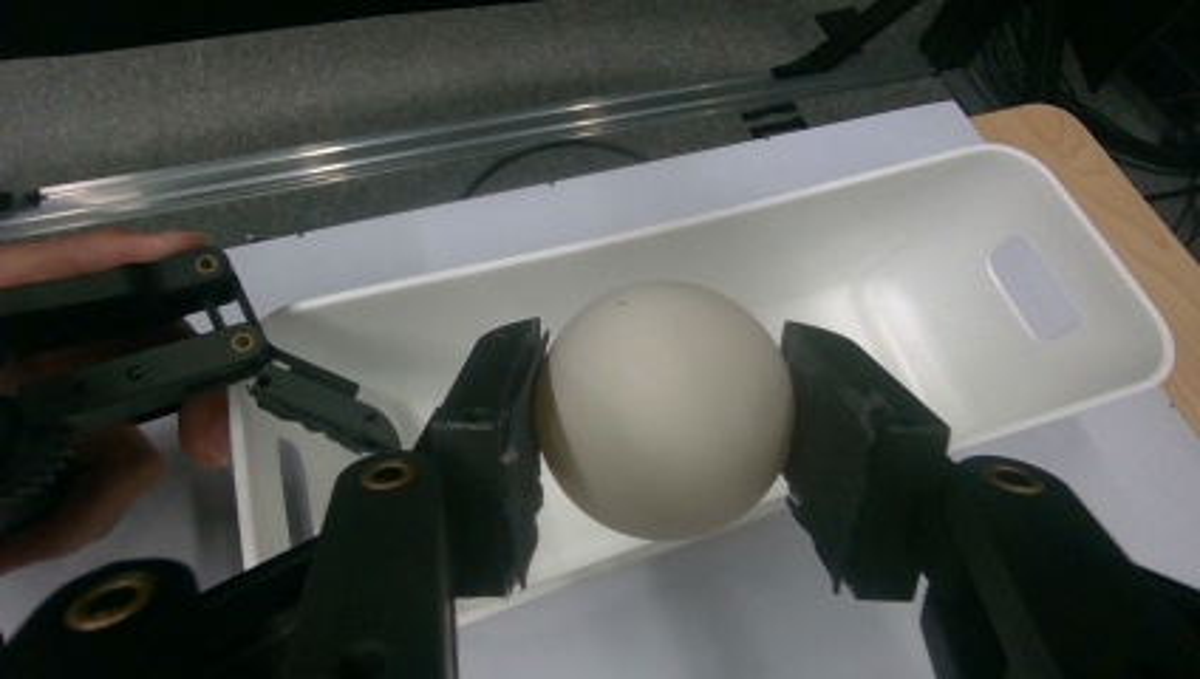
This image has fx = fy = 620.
The breadth of the white ball is about 38 mm.
